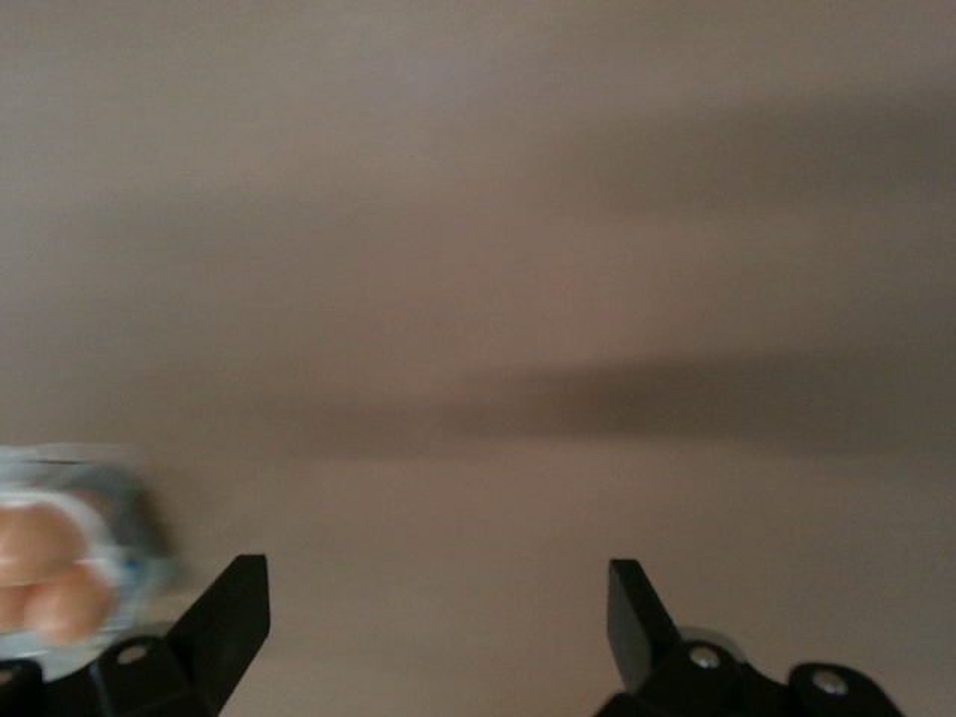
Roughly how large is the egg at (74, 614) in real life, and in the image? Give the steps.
True size ≈ 3.9 cm
Endpoints: (43, 583), (93, 632)
Size in pixels = sqrt((93 - 43)^2 + (632 - 583)^2) = 70 px
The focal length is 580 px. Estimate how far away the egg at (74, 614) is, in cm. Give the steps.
Distance = focal length * true size / size in pixels = 580 * 3.9 / 70 = 32.3 cm
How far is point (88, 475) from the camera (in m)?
0.32
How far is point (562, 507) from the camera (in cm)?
26.7
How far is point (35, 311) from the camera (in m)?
0.29
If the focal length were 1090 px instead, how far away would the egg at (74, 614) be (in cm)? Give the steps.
Distance = focal length * true size / size in pixels = 1090 * 3.9 / 70 = 60.7 cm
